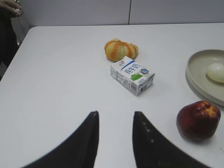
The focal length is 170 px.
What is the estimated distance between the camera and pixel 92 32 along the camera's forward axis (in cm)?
62.1

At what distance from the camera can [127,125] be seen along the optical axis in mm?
359

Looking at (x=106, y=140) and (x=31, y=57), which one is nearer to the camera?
(x=106, y=140)

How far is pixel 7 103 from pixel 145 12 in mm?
520

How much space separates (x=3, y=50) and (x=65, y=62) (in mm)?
360

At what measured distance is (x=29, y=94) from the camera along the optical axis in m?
0.429

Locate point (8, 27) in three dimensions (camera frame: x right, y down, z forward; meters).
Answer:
(-0.417, -0.206, 0.704)

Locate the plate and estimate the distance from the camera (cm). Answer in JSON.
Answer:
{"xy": [196, 78], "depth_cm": 43.7}

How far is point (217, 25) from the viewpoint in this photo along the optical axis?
2.069ft

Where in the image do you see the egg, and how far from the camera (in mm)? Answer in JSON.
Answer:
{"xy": [216, 72], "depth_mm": 418}

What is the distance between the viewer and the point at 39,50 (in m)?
0.554

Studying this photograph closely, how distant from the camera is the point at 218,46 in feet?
1.775

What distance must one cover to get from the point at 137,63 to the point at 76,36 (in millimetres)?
283

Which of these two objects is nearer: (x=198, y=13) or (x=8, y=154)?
(x=8, y=154)

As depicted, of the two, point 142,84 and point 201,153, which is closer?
point 201,153

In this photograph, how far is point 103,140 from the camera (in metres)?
0.339

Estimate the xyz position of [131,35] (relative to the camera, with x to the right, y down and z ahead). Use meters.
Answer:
(0.066, -0.148, 0.600)

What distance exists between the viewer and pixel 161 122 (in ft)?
1.181

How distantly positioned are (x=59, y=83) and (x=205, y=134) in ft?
1.132
